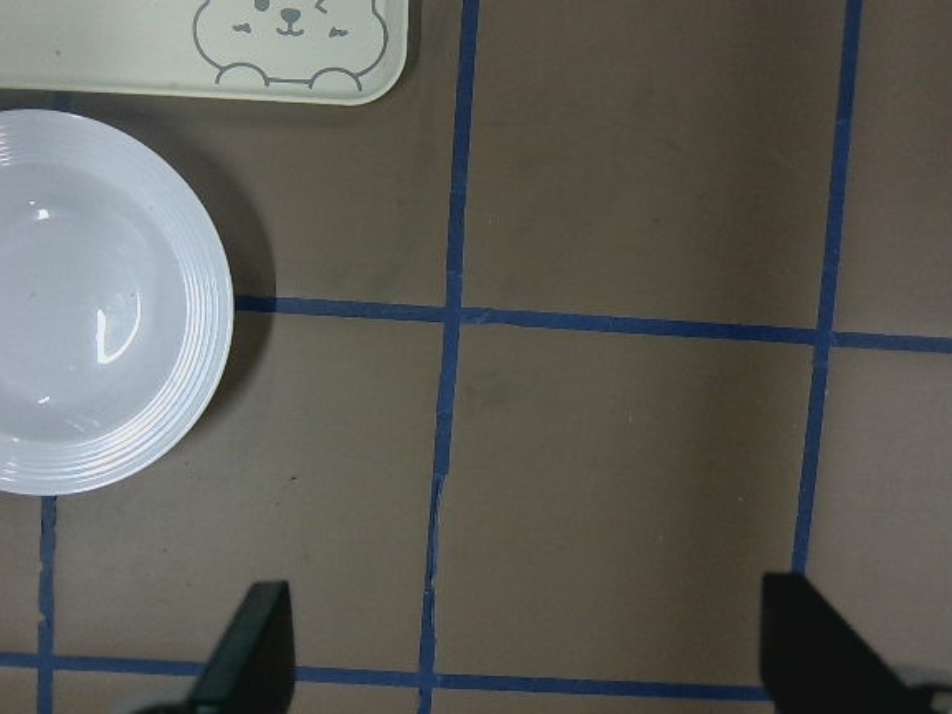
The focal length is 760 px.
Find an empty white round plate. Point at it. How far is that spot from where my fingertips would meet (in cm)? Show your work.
Where the fingertips would meet: at (522, 599), depth ≈ 16.0 cm
Empty white round plate: at (65, 324), depth ≈ 47.0 cm
Ahead = object depth - fingertip depth = 47.0 - 16.0 = 31.0 cm
Right of the fingertips ≈ -26.1 cm
Down from the fingertips ≈ -5.2 cm
Straight-line distance = √(ahead² + right² + down²) = √(31.0² + (-26.1)² + (-5.2)²) = 40.9 cm
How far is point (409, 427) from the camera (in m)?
0.488
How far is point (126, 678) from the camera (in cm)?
49.5
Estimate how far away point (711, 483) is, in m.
0.497
